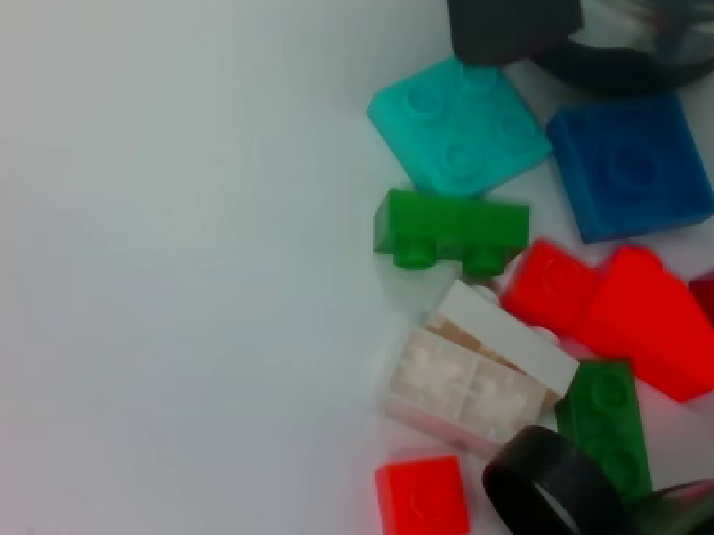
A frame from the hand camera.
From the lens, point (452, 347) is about twenty-one centimetres away.
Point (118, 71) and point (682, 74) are thirteen centimetres apart.
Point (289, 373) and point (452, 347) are three centimetres apart.
